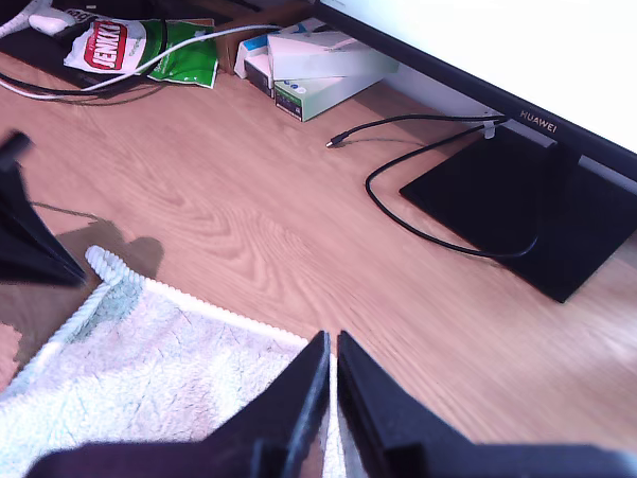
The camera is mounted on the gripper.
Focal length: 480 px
Question: which of the green packet at (149, 47) and pixel (293, 320) does the camera see from farther away
Answer: green packet at (149, 47)

Question: Say whether pixel (457, 102) is located less than 0.4 metres from the camera that shot this.
Answer: No.

Question: Less than 0.16 metres between the lens and pixel (147, 347)?
Answer: No.

Question: Looking at this photo, is pixel (69, 357) or pixel (338, 285) farther from where the picture was taken?
Answer: pixel (338, 285)

Question: How far away from the viewer does pixel (381, 33) sit, in m? Just the number.
Answer: 0.456

Question: Can you tell how far pixel (524, 404) is from the camera, in m? Just the number.
Answer: 0.329

